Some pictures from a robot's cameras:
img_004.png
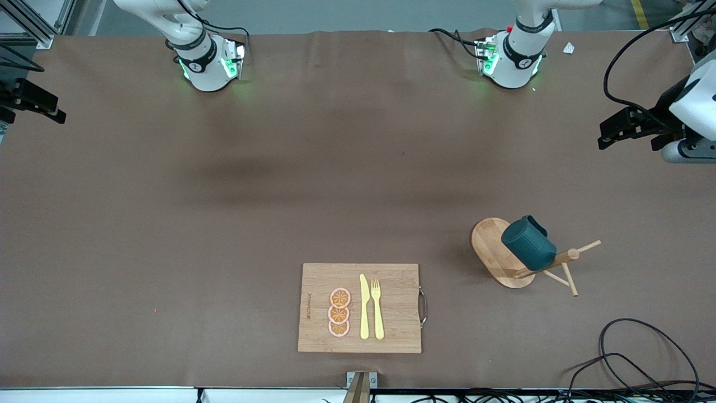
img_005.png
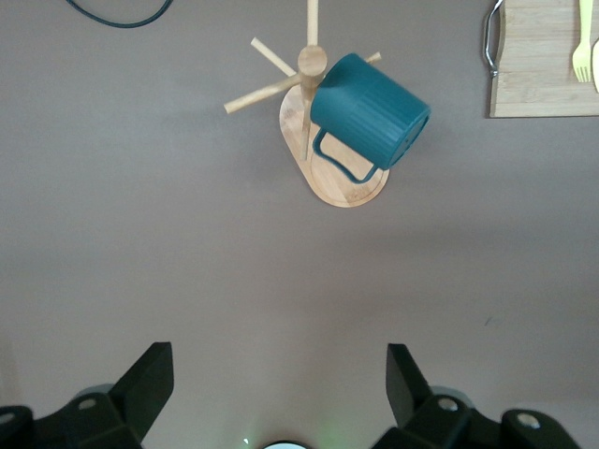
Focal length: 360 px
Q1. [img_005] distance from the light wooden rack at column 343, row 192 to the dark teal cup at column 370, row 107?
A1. 27.5 centimeters.

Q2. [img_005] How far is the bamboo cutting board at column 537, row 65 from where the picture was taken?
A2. 55.0 centimeters.

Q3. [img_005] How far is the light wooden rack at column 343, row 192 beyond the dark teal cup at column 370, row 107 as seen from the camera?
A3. 27.0 centimeters.

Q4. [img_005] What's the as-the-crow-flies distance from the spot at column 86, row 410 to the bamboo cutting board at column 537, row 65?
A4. 68.4 centimeters.

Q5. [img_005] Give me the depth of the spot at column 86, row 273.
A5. 64.3 centimeters.

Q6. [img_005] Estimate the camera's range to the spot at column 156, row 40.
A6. 56.0 centimeters.

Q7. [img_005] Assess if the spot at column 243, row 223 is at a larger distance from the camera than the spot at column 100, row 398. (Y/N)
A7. Y.

